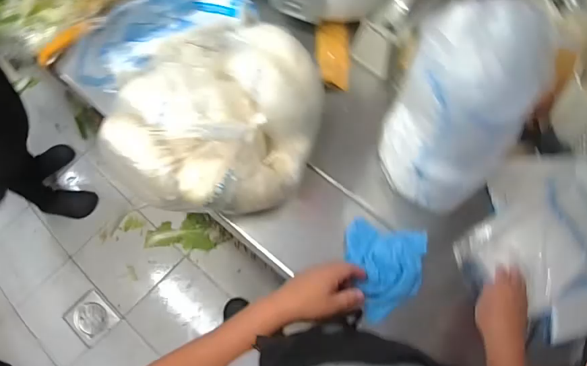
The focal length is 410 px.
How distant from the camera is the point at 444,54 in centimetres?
37.0

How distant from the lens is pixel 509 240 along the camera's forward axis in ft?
1.78

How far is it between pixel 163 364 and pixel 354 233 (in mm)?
297

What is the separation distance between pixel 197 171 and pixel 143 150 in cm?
7.5

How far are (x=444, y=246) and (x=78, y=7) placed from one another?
77.4cm

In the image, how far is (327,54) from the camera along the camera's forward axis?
27.78 inches

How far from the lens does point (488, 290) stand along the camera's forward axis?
0.48 m

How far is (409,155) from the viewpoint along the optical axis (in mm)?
514

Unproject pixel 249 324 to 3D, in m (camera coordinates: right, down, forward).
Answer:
(-0.042, 0.155, 0.433)

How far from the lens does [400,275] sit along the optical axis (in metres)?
0.53

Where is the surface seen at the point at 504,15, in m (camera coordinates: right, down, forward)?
(0.213, -0.151, 0.339)

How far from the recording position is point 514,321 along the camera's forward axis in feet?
1.42

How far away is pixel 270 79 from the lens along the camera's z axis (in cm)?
51.1

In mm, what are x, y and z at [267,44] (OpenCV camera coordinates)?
(-31, -188, 543)

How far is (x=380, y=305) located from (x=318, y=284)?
0.11 metres

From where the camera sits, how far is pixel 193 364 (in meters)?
0.39
